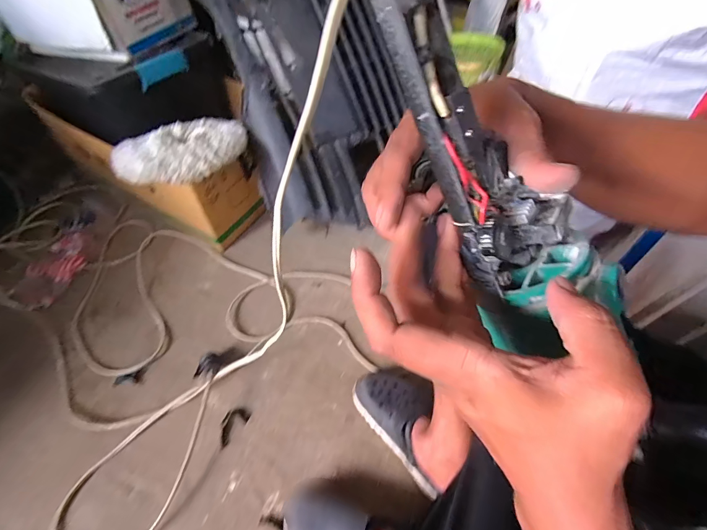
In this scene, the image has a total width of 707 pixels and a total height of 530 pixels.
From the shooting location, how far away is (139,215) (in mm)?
903

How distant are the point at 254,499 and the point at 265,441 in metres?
0.087

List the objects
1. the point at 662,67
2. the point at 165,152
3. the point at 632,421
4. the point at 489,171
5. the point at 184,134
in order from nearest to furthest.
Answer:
the point at 632,421
the point at 489,171
the point at 662,67
the point at 165,152
the point at 184,134

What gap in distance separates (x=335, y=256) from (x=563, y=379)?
713 millimetres

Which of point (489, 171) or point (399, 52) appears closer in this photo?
point (399, 52)

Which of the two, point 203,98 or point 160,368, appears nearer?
point 160,368

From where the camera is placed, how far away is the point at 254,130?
2.420 feet

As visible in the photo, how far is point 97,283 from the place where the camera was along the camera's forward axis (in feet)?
2.562

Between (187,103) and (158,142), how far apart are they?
0.532ft

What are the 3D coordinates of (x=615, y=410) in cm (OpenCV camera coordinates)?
(10.3, 5.7, 14.3)

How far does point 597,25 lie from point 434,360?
20.41 inches

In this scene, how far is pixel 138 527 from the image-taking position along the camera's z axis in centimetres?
56.5

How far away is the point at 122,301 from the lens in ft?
2.499

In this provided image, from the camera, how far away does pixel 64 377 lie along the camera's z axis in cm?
68.2

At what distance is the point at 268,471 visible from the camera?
0.618m

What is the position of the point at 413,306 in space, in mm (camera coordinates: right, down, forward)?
(32, 22, 193)

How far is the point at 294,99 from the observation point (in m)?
0.721

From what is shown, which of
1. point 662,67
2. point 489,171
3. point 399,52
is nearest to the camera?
point 399,52

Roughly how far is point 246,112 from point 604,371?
2.473ft

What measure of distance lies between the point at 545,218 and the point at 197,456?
0.664 metres

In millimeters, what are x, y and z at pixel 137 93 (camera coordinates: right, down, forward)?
(-419, -333, 704)

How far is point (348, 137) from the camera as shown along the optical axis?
0.735 m
